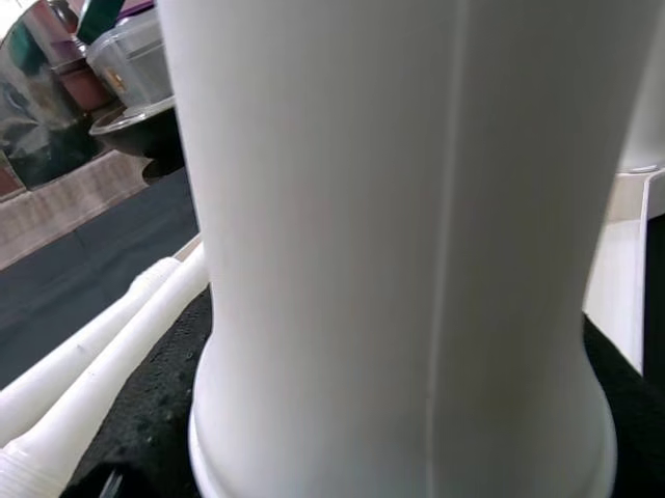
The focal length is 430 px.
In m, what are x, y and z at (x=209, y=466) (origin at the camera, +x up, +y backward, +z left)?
(-0.031, -0.060, 0.018)

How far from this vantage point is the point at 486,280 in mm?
47

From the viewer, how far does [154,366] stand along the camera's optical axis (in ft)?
0.227

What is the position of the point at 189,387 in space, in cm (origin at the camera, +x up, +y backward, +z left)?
(-2.2, -6.5, 2.3)

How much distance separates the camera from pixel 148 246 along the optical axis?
1.451ft

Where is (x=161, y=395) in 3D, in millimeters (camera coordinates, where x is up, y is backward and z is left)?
(-22, -64, 27)

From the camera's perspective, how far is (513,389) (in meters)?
0.051

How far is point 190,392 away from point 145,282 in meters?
0.260

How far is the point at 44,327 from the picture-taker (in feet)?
1.215

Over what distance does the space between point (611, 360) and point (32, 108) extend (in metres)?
1.139

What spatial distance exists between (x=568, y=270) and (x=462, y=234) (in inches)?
0.66

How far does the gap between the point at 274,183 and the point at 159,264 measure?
299 millimetres

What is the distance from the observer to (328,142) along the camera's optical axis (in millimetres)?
44

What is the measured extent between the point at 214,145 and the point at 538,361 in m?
0.048

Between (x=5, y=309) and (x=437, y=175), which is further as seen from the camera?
(x=5, y=309)

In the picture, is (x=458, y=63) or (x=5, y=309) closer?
(x=458, y=63)

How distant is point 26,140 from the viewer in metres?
0.905

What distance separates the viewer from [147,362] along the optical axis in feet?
0.233

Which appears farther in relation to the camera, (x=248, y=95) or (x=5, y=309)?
(x=5, y=309)

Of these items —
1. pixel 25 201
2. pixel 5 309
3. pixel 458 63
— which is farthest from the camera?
pixel 25 201

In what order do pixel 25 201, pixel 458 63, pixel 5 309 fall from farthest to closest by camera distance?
pixel 25 201 → pixel 5 309 → pixel 458 63

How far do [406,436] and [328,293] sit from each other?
0.020m

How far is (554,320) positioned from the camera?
2.06 inches
